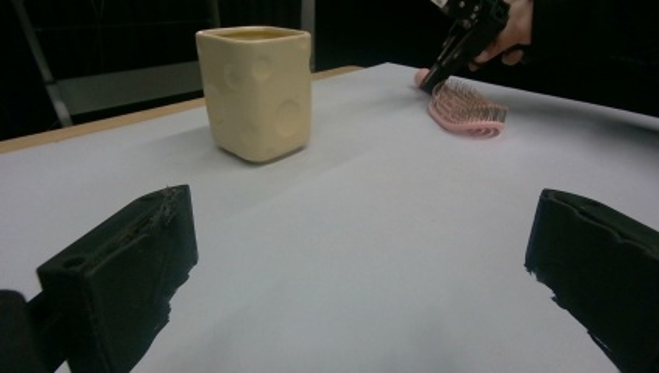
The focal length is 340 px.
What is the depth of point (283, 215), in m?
0.253
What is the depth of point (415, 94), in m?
0.539
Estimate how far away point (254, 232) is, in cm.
23.5
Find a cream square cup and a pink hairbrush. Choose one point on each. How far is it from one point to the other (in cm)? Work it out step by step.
Cream square cup: at (255, 58), depth ≈ 26.4 cm
Pink hairbrush: at (463, 112), depth ≈ 41.8 cm
Gap in the image plane ≈ 22.6 cm
Depth gap = 41.8 − 26.4 = 15.4 cm
Total distance = √(gap in the image plane² + depth gap²) = √(22.6² + 15.4²) = 27.3 cm
